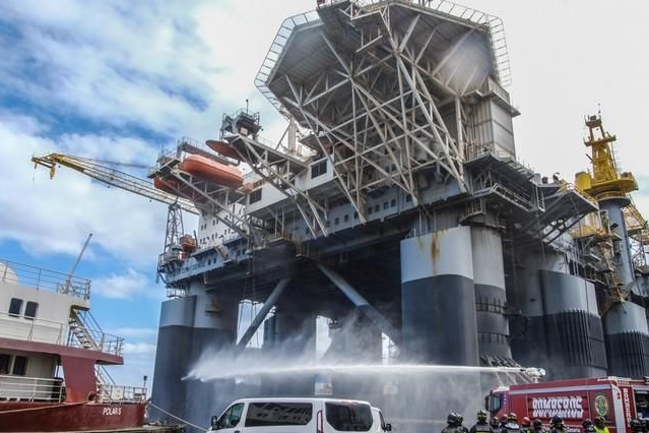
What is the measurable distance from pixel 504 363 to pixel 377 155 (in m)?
14.3

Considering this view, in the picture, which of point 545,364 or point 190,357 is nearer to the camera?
point 545,364

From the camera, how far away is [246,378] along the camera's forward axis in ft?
150

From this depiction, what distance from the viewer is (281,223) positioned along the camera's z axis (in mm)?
39718

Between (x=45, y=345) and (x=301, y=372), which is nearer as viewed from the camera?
(x=45, y=345)

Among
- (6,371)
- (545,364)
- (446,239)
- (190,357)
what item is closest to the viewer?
(6,371)

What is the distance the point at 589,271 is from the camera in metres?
44.8

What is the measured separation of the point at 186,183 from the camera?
124 feet

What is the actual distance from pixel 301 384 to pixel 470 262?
798 inches

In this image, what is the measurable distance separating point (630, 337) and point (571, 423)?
32.9 metres

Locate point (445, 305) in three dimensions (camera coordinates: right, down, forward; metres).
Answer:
(6.29, 4.70, 28.35)

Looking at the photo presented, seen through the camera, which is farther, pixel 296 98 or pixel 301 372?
pixel 301 372

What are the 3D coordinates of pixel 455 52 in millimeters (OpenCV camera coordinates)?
(7338, -9299, 31127)

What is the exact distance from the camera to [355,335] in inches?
1743

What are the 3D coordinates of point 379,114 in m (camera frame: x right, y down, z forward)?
(3.23, -6.16, 32.58)

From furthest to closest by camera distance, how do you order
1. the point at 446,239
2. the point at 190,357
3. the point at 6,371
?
the point at 190,357
the point at 446,239
the point at 6,371

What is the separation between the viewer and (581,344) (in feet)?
118

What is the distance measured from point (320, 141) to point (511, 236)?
14.0 metres

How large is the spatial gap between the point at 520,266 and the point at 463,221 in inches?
447

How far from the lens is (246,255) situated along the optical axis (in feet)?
136

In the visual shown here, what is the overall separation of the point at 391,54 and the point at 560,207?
15.4 meters

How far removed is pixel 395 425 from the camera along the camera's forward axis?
29296mm

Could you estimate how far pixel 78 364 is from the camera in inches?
655
